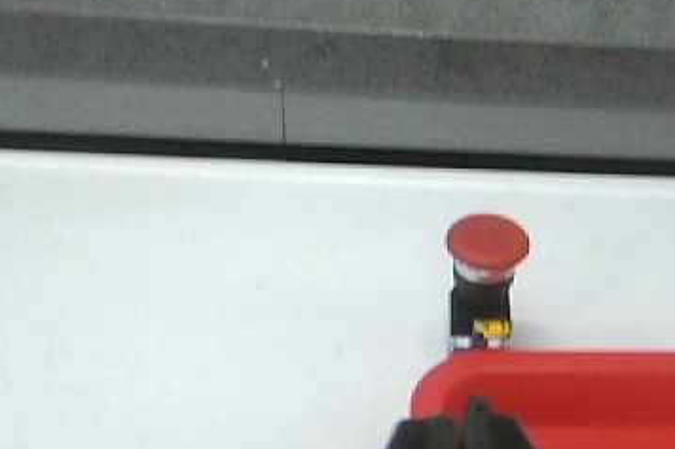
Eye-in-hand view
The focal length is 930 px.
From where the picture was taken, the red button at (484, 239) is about 42.0 centimeters away.
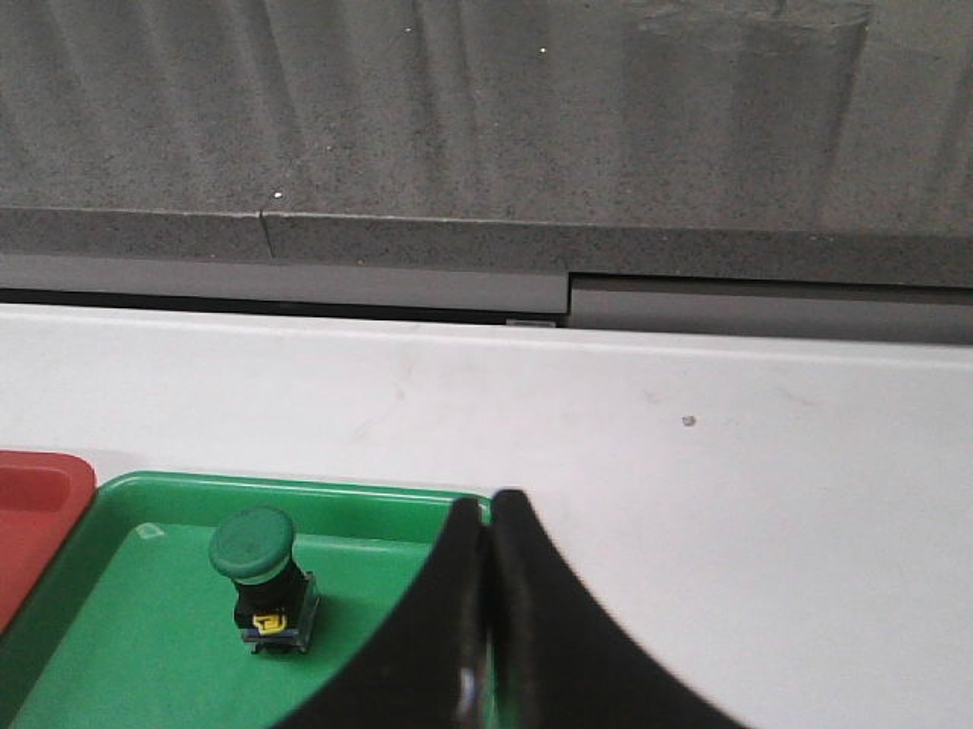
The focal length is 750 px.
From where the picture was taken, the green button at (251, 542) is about 34.5 centimeters away.
